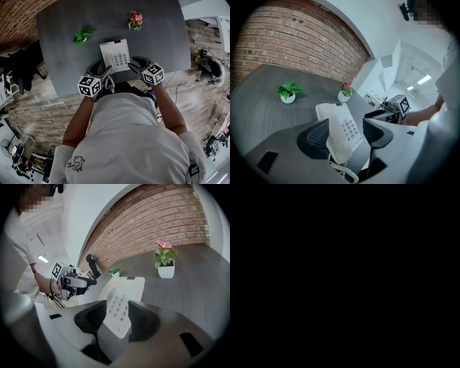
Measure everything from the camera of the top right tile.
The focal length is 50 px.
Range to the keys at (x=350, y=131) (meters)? ~0.190 m
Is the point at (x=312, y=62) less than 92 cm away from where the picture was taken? yes
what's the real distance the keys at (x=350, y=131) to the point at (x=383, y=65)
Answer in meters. ~1.312 m
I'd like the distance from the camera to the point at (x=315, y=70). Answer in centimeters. ~54.9 cm
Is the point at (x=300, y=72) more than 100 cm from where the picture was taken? no
